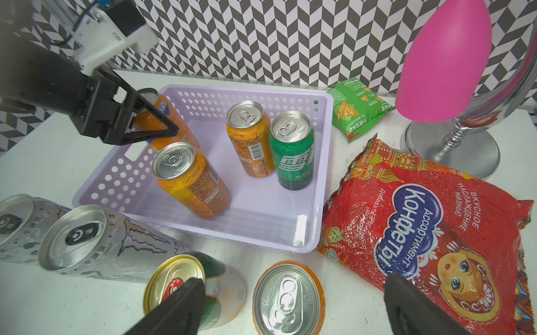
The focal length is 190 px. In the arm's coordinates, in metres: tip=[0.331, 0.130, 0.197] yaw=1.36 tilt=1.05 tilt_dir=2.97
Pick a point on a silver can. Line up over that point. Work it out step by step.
Silver can: pixel (99, 244)
Where the gripper would land: (291, 293)
Offset right in the image ≈ -0.161 m
Offset up in the image ≈ 0.031 m
Image right, in the arm's axes = (cos(yaw), sin(yaw)) = (cos(1.36), sin(1.36)) = (0.209, 0.978)
Image up, in the arm's axes = (-sin(yaw), cos(yaw)) = (-0.978, 0.209)
Move = offset right × image right + offset up × image up = -0.161 × (0.209, 0.978) + 0.031 × (-0.978, 0.209) = (-0.064, -0.151) m
Goal = tip + move = (0.331, 0.130) + (-0.064, -0.151) = (0.267, -0.021) m
Length of the move = √((-0.064)² + (-0.151)²) = 0.164 m
Lined up before the move (within 0.02 m)? 0.164 ≥ 0.02, so no
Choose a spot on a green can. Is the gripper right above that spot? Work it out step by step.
Green can: pixel (291, 138)
Where the gripper would land: (291, 293)
Offset right in the image ≈ 0.005 m
Offset up in the image ≈ 0.159 m
Image right, in the arm's axes = (cos(yaw), sin(yaw)) = (cos(1.36), sin(1.36)) = (0.209, 0.978)
Image up, in the arm's axes = (-sin(yaw), cos(yaw)) = (-0.978, 0.209)
Move = offset right × image right + offset up × image up = 0.005 × (0.209, 0.978) + 0.159 × (-0.978, 0.209) = (-0.154, 0.038) m
Goal = tip + move = (0.331, 0.130) + (-0.154, 0.038) = (0.177, 0.168) m
Length of the move = √((-0.154)² + 0.038²) = 0.159 m
Lined up (within 0.02 m)? 0.159 ≥ 0.02, so no
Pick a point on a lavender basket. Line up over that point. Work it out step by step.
Lavender basket: pixel (271, 217)
Where the gripper would land: (291, 293)
Offset right in the image ≈ -0.034 m
Offset up in the image ≈ 0.106 m
Image right, in the arm's axes = (cos(yaw), sin(yaw)) = (cos(1.36), sin(1.36)) = (0.209, 0.978)
Image up, in the arm's axes = (-sin(yaw), cos(yaw)) = (-0.978, 0.209)
Move = offset right × image right + offset up × image up = -0.034 × (0.209, 0.978) + 0.106 × (-0.978, 0.209) = (-0.111, -0.011) m
Goal = tip + move = (0.331, 0.130) + (-0.111, -0.011) = (0.220, 0.119) m
Length of the move = √((-0.111)² + (-0.011)²) = 0.112 m
Lined up before the move (within 0.02 m)? 0.112 ≥ 0.02, so no
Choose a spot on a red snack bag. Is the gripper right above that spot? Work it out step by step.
Red snack bag: pixel (414, 220)
Where the gripper would land: (291, 293)
Offset right in the image ≈ 0.161 m
Offset up in the image ≈ 0.081 m
Image right, in the arm's axes = (cos(yaw), sin(yaw)) = (cos(1.36), sin(1.36)) = (0.209, 0.978)
Image up, in the arm's axes = (-sin(yaw), cos(yaw)) = (-0.978, 0.209)
Move = offset right × image right + offset up × image up = 0.161 × (0.209, 0.978) + 0.081 × (-0.978, 0.209) = (-0.046, 0.174) m
Goal = tip + move = (0.331, 0.130) + (-0.046, 0.174) = (0.285, 0.304) m
Length of the move = √((-0.046)² + 0.174²) = 0.180 m
Lined up (within 0.02 m)? 0.180 ≥ 0.02, so no
